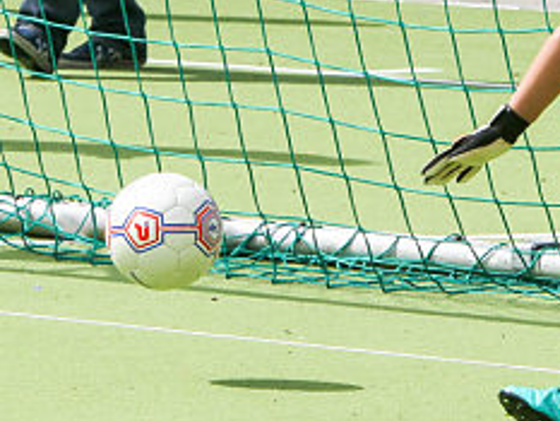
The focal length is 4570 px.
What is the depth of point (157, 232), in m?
10.73
